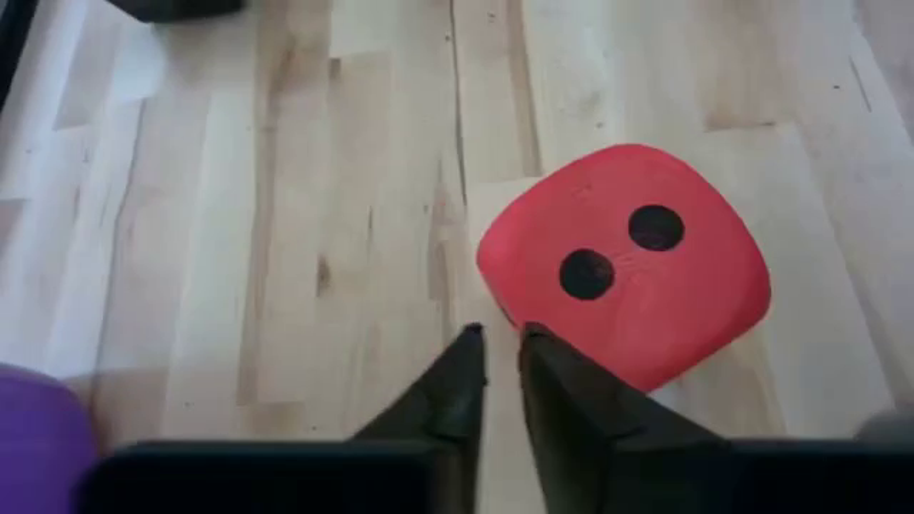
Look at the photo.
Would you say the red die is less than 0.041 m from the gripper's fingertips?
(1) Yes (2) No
(2) No
